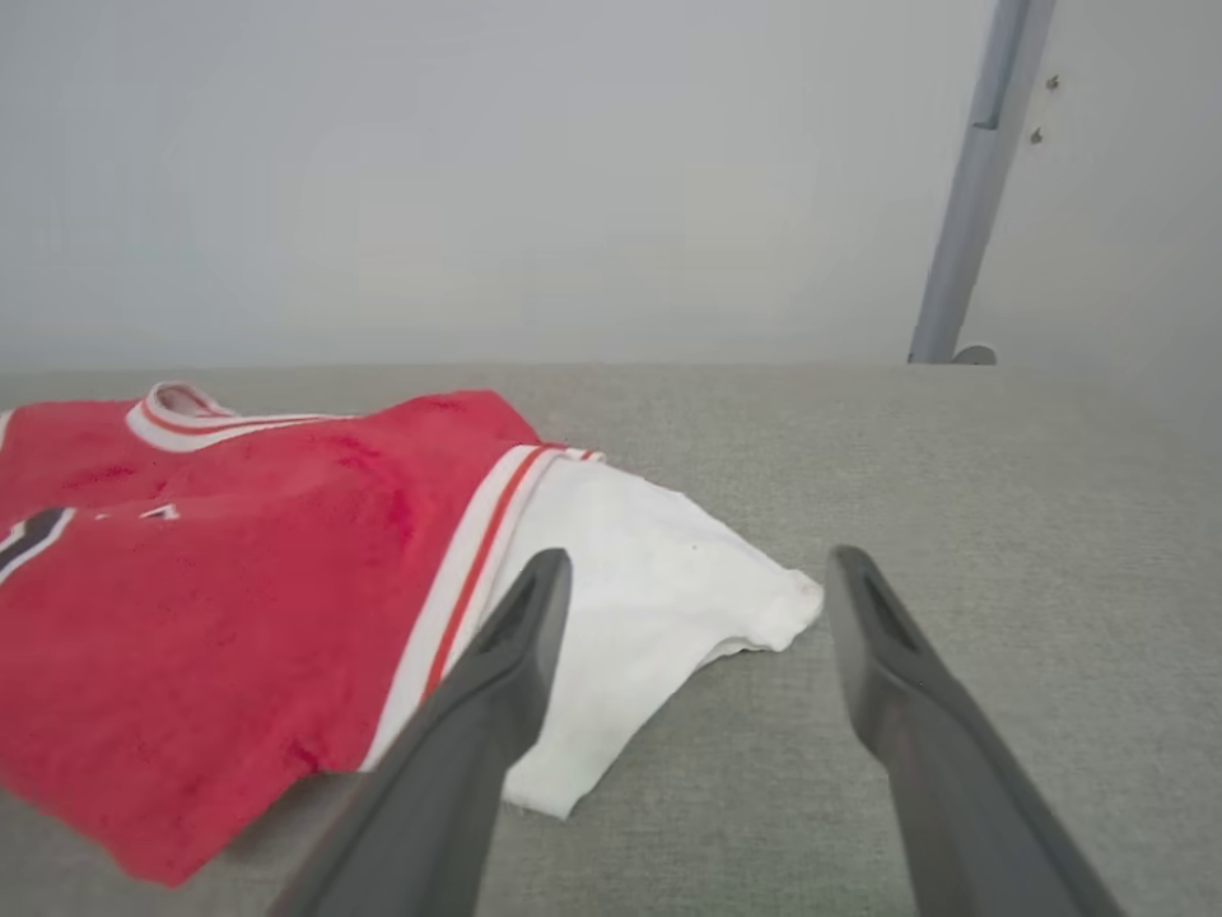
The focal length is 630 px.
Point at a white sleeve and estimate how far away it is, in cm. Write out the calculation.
Position in the image: (688, 600)
Edges: (512, 802), (702, 511)
Apparent size = √((702 - 512)² + (802 - 511)²) = 348 px
Physical size ≈ 11.1 cm
Depth = focal length · physical size / apparent size = 630 · 11.1 / 348 = 20.1 cm
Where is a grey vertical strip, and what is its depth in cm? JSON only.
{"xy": [970, 205], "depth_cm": 48.7}
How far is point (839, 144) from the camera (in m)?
0.418
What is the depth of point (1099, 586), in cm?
24.0
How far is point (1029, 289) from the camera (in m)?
0.537
